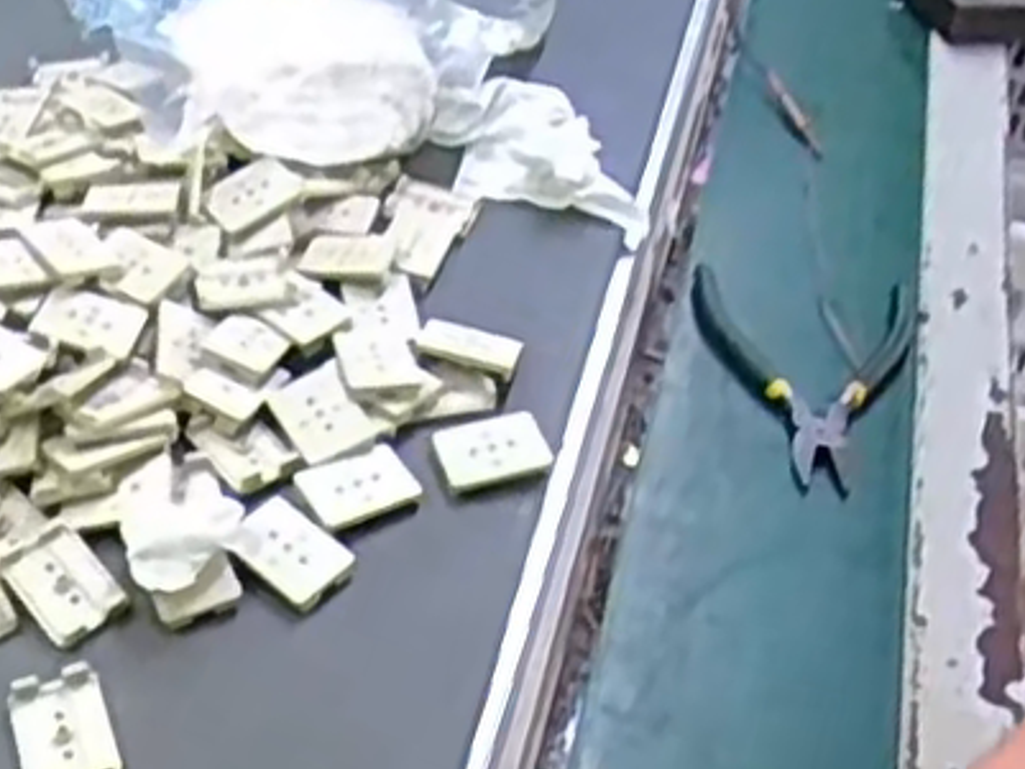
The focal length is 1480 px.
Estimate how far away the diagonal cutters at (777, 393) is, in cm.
60.9
